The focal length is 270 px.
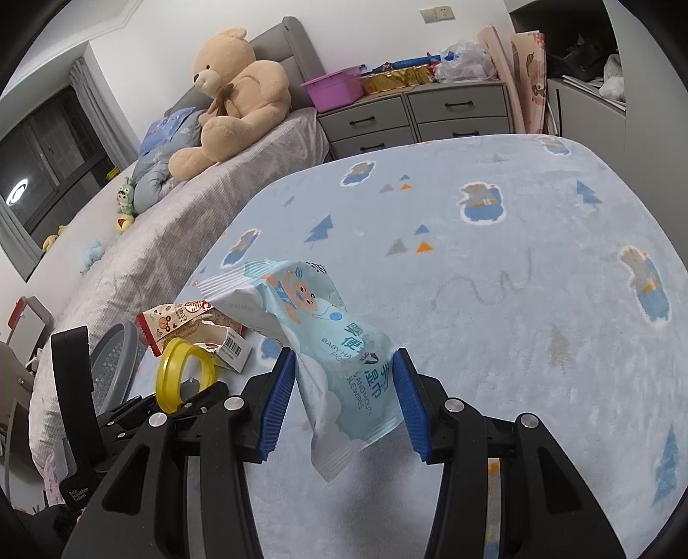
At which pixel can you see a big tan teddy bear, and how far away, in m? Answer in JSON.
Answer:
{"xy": [237, 99], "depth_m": 1.029}

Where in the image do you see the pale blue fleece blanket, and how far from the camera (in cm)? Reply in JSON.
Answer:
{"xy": [495, 310], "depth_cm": 17.3}

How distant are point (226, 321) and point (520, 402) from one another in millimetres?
251

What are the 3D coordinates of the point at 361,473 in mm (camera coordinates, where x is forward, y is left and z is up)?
(134, -11, -114)

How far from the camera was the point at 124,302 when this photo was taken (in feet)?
1.614

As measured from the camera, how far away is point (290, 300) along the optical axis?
4.71 inches

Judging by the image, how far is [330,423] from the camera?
0.104m

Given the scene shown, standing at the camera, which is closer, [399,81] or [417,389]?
[417,389]

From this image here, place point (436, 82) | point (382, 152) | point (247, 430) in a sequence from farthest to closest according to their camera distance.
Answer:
point (436, 82) > point (382, 152) > point (247, 430)

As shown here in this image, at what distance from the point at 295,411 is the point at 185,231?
0.680 metres

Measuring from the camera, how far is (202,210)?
2.281 ft

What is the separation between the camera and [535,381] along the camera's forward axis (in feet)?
0.417

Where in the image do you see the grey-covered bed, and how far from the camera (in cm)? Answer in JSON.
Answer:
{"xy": [172, 224], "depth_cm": 61.7}

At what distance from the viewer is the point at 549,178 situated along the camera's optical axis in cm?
24.2

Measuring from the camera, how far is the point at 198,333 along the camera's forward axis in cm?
22.5

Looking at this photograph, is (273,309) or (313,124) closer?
(273,309)

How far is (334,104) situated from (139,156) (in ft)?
4.740

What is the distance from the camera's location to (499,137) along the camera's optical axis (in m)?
0.355

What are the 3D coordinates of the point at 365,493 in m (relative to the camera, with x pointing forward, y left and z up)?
(0.123, -0.013, -0.124)

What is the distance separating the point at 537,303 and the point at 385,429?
0.470ft
